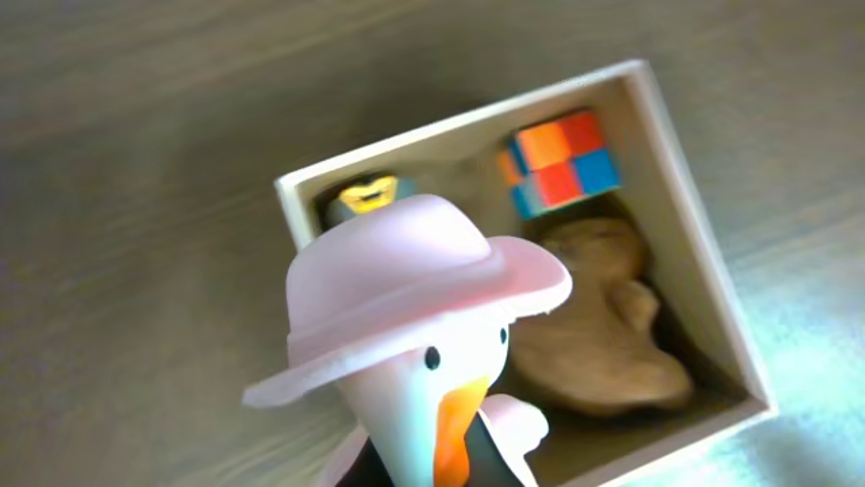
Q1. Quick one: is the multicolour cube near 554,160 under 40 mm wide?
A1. no

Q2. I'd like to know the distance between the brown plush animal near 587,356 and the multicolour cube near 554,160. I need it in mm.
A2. about 114 mm

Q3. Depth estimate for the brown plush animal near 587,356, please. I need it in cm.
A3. about 23.1 cm

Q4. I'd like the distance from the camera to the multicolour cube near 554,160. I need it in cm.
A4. about 26.2 cm

